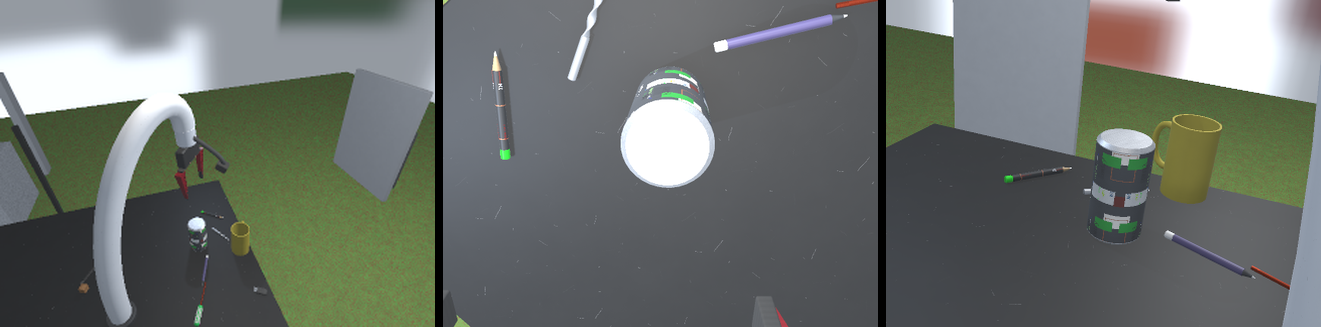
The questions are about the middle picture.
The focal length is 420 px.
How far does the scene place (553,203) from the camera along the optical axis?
0.452m

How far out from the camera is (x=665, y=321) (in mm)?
513

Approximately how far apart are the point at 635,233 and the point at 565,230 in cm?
7.8

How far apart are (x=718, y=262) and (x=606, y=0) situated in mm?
298

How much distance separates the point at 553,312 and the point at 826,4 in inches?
17.70

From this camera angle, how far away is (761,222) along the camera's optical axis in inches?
17.77

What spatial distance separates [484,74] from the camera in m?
0.398

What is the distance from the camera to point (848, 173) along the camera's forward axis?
0.424 metres

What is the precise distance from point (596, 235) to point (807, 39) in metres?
0.292

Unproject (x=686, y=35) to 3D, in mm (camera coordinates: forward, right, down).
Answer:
(376, 24, -114)

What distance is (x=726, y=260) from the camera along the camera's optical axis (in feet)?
1.551

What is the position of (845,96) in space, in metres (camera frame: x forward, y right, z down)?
(0.392, 0.174, -0.063)

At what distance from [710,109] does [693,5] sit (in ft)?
0.311

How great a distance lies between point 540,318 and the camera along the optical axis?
519 mm

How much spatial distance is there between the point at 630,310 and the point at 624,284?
0.040 m

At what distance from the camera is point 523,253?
0.480m

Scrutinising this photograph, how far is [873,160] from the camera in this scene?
0.417 meters

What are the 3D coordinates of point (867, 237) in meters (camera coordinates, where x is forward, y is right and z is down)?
(0.453, 0.225, 0.080)
